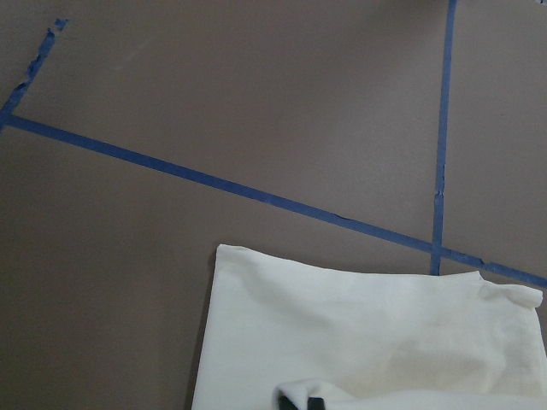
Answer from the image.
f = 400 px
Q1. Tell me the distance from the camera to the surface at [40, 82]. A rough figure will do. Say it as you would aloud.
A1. Thirty-five centimetres

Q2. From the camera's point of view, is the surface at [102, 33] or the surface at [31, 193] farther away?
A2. The surface at [102, 33]

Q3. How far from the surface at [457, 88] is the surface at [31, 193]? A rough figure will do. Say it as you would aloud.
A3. Forty-five centimetres

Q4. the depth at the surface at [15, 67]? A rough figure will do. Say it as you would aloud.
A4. Thirty-five centimetres

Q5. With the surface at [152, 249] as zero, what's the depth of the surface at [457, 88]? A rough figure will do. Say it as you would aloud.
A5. Fourteen centimetres

